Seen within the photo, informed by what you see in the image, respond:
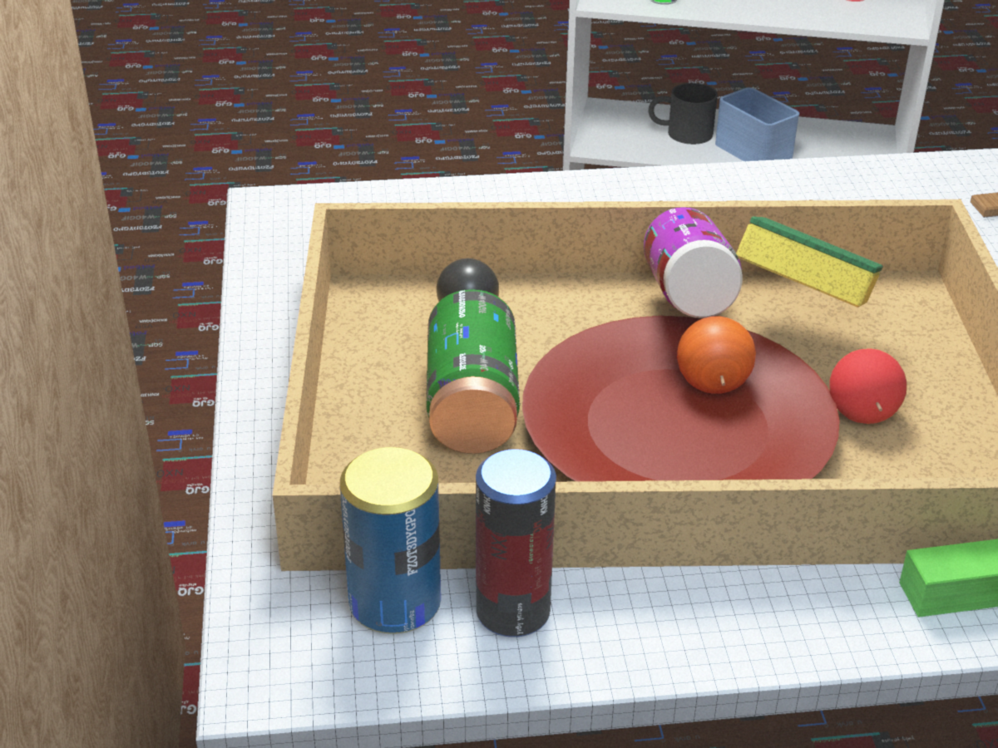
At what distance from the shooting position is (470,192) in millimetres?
1513

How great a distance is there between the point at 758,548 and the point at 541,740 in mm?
821

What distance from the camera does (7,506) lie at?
1016 mm

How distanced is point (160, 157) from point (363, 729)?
2.198 m

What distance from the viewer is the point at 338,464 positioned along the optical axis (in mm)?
1168

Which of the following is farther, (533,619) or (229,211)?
(229,211)

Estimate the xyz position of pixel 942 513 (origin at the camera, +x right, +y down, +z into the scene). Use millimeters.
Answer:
(320, 101, 1058)

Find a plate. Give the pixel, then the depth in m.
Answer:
(669, 424), 1.205 m

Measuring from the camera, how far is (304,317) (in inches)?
47.41

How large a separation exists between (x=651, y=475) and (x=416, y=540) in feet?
0.823

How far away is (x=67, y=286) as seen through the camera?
4.213ft

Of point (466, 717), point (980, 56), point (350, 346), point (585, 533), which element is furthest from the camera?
point (980, 56)

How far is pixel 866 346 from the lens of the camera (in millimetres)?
1299

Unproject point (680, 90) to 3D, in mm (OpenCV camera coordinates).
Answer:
(309, -483, 2493)

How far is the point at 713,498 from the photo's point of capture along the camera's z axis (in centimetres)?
104.4

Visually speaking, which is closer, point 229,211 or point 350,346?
point 350,346

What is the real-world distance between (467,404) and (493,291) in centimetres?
18.6

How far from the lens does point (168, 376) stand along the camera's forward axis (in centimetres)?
239.5
